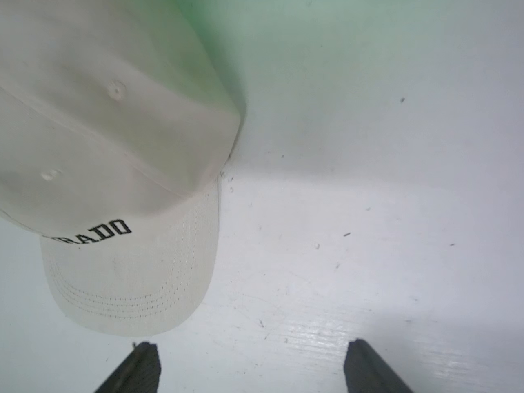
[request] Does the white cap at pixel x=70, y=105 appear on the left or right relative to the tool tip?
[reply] Hmm, left.
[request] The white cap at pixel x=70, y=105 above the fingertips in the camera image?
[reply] Yes.
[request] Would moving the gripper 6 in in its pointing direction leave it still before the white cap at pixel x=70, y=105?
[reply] no
